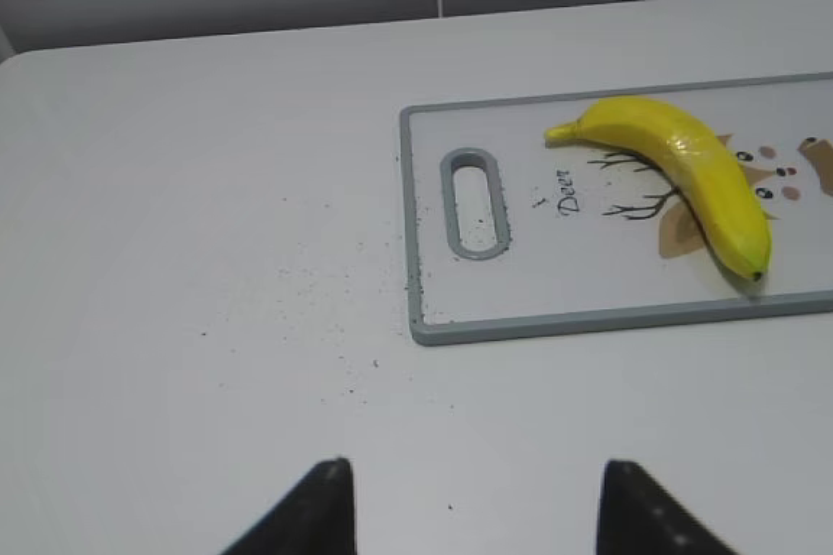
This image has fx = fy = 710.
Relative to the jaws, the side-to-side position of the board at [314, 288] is 0.099 m to the left.
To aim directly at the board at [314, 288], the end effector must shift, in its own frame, down.
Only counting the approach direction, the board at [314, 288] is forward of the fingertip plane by 0.329 m.
